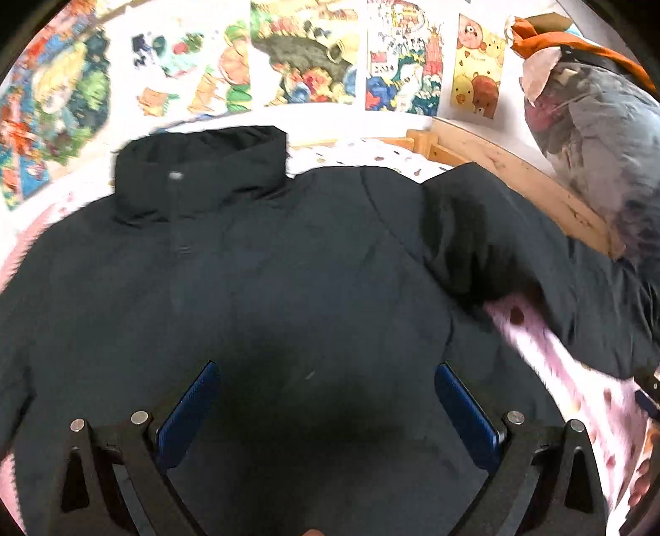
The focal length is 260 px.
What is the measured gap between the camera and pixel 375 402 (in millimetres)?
159

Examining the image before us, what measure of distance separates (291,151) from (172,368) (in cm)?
42.5

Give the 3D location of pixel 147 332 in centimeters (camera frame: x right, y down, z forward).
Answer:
(-16.1, 5.3, 18.2)

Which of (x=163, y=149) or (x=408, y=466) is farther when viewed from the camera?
(x=163, y=149)

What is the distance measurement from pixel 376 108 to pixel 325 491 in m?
0.76

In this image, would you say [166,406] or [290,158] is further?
[290,158]

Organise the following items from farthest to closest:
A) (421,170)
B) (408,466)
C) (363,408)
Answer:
(421,170) > (363,408) > (408,466)

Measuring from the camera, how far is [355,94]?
0.56 metres

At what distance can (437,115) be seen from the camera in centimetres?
65.1

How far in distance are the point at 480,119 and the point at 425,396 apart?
0.94 metres

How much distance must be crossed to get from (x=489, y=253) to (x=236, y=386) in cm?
22.2

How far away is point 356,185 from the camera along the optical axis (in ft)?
1.06

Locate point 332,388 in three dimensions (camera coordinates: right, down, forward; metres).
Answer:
(0.002, 0.083, 0.165)

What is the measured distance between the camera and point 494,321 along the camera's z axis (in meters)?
0.21

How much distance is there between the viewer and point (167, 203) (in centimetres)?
27.2

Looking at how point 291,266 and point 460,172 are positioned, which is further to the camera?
point 460,172

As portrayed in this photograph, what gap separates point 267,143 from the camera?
0.30 meters

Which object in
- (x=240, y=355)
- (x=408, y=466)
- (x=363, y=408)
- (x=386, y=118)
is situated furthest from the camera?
(x=386, y=118)

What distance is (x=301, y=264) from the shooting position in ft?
0.79

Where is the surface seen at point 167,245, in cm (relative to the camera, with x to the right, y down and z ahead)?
(-18.7, -3.0, 25.5)

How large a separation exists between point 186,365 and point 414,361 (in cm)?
17.8

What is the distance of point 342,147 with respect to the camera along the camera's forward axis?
1.614 ft

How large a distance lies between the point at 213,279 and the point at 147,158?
0.19m
